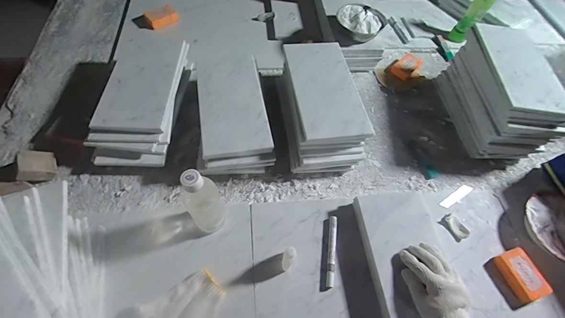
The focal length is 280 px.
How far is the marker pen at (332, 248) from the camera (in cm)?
57.5
